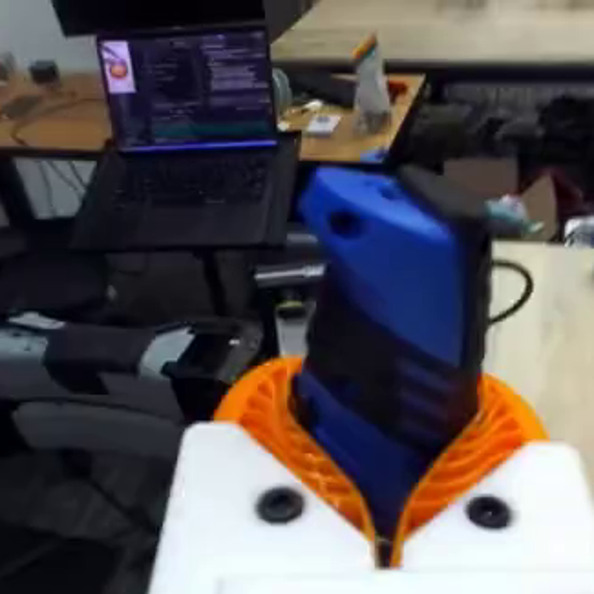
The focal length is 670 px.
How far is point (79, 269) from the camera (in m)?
1.702
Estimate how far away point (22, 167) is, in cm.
248.0
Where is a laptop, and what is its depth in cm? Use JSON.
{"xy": [190, 189], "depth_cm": 115.9}
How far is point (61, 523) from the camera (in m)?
1.677
